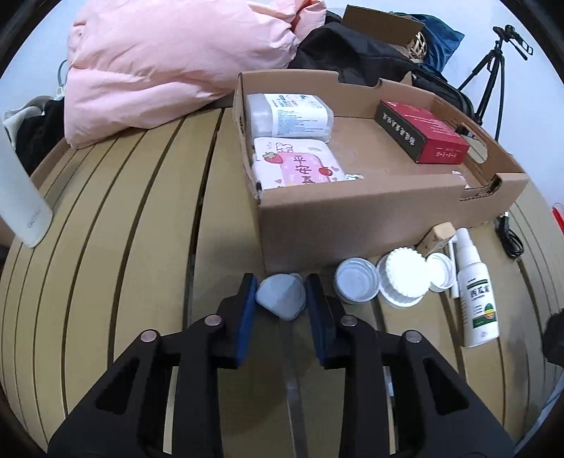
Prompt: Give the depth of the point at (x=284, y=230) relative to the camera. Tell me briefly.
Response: 9.0 centimetres.

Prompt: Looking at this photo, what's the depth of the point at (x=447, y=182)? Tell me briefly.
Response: Looks like 8.8 centimetres.

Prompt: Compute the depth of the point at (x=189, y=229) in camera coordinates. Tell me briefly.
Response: 15.0 centimetres, roughly.

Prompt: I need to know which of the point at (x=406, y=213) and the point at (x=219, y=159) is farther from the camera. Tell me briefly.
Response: The point at (x=219, y=159), I'd say.

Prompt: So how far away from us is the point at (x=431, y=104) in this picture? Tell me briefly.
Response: Depth: 24.4 centimetres.

